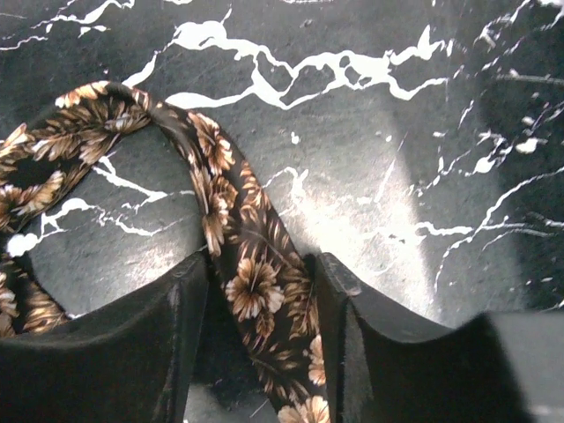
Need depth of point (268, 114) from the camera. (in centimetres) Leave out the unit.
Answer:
15.8
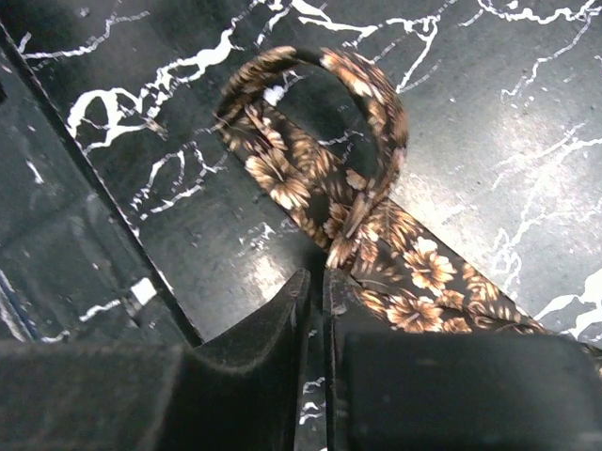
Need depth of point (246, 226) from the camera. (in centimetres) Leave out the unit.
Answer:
19.8
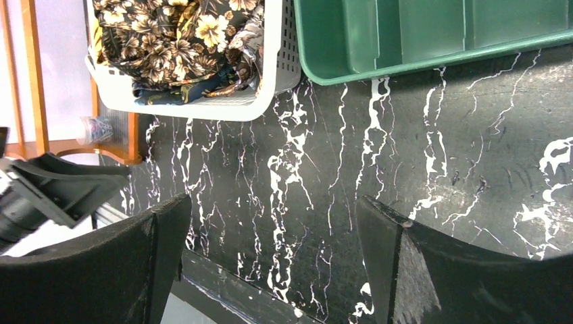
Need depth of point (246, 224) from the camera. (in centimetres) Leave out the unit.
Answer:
45.3
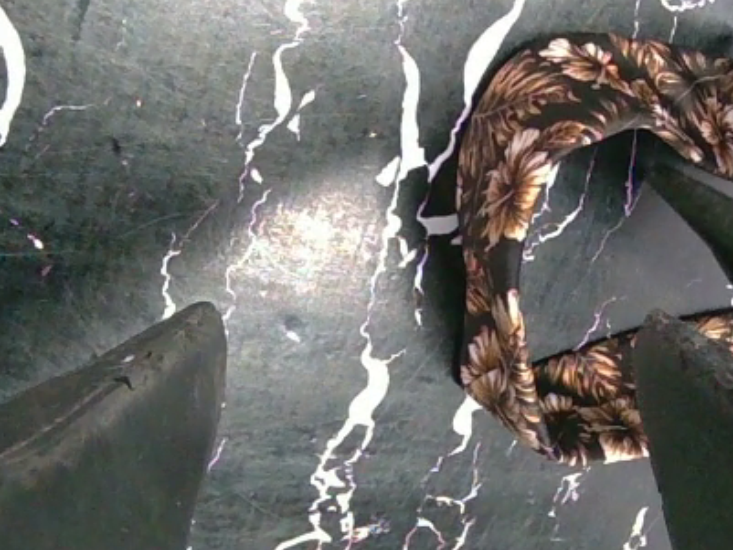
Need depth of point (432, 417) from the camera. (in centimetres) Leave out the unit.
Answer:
22.1
